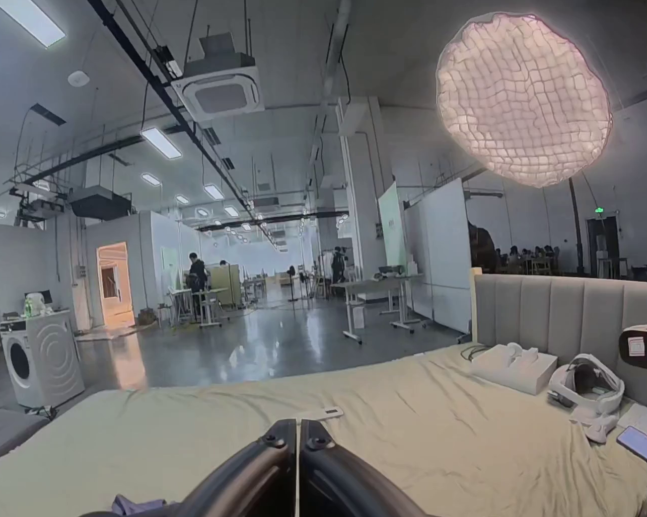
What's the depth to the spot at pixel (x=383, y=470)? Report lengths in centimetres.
Its depth is about 50.7 cm.
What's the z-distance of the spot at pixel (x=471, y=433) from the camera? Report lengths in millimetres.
Maybe 587 mm.
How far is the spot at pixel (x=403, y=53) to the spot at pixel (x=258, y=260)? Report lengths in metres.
They're about 5.855 m apart.
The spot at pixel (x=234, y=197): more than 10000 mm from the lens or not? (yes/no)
no
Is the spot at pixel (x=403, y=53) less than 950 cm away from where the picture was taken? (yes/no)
yes
